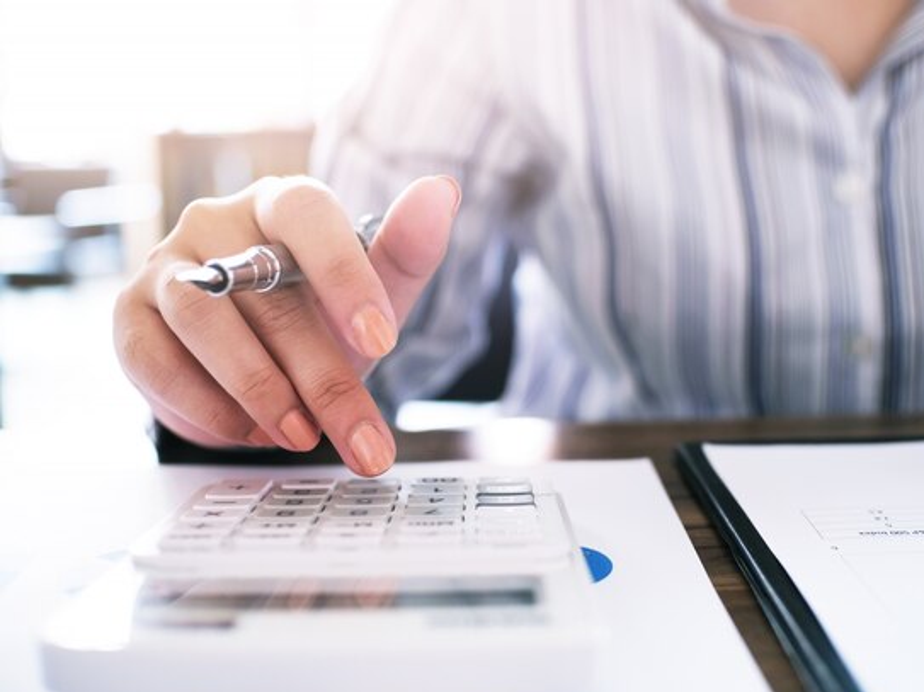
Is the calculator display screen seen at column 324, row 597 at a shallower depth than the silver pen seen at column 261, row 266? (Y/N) Y
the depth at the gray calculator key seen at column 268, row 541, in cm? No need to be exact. 34 cm
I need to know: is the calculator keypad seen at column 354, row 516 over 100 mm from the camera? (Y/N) Y
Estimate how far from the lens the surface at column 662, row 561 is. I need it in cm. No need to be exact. 38 cm
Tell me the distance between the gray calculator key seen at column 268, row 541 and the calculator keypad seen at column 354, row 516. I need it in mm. 29 mm
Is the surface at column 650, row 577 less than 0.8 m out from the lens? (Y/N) Y
